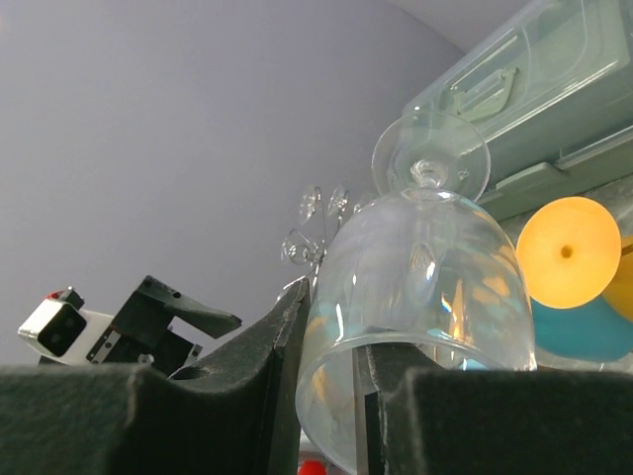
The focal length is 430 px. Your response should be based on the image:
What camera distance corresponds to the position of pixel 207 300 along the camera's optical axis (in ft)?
2.954

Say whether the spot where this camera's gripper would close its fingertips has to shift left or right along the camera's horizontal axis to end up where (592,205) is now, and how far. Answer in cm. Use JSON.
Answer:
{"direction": "right", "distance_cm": 17.1}

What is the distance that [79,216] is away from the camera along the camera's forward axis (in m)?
0.804

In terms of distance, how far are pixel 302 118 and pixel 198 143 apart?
8.36 inches

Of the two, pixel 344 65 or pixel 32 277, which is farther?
pixel 344 65

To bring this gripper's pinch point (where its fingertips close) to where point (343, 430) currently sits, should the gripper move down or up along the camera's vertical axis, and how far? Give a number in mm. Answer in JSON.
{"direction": "down", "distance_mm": 36}

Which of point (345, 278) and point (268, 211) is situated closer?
point (345, 278)

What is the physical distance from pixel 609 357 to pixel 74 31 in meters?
0.898

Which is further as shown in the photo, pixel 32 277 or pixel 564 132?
pixel 32 277

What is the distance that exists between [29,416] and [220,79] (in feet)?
2.845

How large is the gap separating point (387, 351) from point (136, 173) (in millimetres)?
821

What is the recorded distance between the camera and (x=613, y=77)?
0.433m

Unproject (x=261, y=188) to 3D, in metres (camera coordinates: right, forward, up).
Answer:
(-0.110, 0.889, 0.100)

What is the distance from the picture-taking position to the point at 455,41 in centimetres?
94.0

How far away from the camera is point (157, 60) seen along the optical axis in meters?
0.790

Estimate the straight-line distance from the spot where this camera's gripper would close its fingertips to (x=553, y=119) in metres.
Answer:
0.483

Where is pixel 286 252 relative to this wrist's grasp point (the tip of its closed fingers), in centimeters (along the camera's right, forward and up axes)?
(-6.8, 77.8, -1.5)

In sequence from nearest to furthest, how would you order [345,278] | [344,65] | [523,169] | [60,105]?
[345,278], [523,169], [60,105], [344,65]

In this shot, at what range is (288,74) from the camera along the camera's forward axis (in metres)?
0.860

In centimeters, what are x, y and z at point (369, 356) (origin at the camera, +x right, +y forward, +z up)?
(1.0, 8.2, -2.3)

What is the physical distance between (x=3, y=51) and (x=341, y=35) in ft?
1.933

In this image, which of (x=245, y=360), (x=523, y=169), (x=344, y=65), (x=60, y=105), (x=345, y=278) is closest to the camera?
(x=245, y=360)

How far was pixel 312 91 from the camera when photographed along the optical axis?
34.69 inches

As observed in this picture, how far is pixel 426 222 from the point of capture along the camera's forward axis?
5.30 inches

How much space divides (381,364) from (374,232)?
0.064 metres

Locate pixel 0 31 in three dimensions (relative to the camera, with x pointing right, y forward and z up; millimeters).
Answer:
(-506, 722, 332)

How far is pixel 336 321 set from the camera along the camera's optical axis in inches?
4.41
